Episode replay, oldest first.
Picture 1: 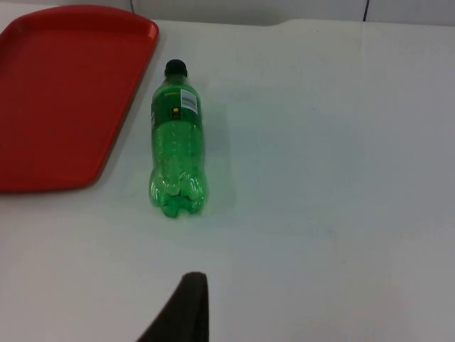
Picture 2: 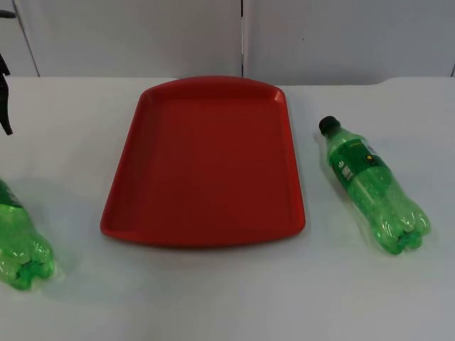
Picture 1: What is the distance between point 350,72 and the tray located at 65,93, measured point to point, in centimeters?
Approx. 41.0 cm

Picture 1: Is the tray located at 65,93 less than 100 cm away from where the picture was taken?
Yes

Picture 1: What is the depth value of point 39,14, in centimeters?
Approx. 72.5 cm

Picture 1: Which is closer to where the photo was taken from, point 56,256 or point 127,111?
Point 56,256

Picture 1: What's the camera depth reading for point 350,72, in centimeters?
Approx. 62.8 cm

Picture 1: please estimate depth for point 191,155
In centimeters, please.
Approx. 47.6 cm

